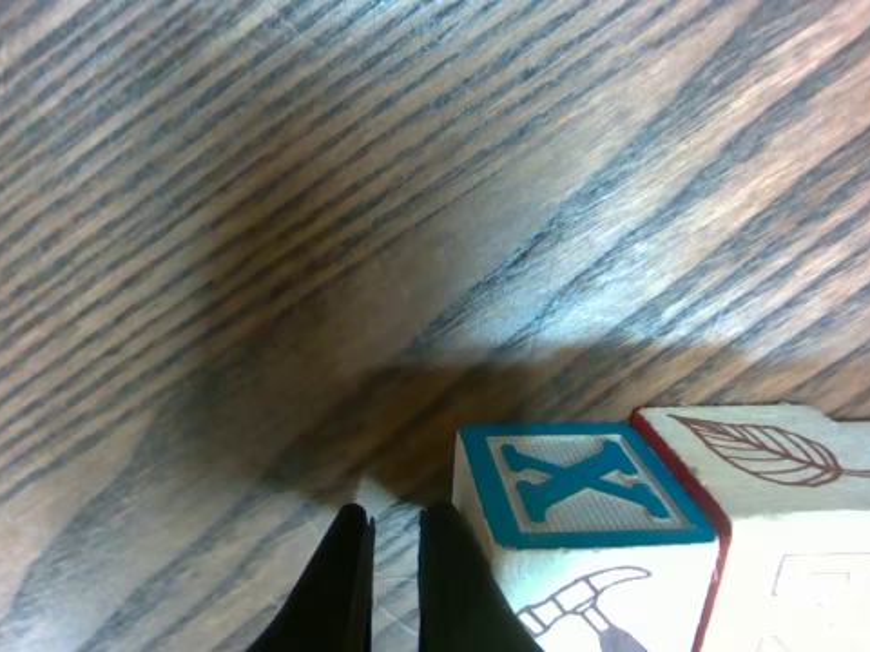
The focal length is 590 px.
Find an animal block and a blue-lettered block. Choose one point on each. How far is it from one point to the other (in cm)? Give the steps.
Animal block: at (843, 531), depth ≈ 7.2 cm
Blue-lettered block: at (593, 531), depth ≈ 7.3 cm
Gap across the image ≈ 3.1 cm
Depth gap = 7.3 - 7.2 = 0.1 cm
Total distance = √(gap across the image² + depth gap²) = √(3.1² + 0.1²) = 3.1 cm
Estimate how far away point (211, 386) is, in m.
0.094
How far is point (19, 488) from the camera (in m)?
0.099
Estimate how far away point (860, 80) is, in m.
0.081
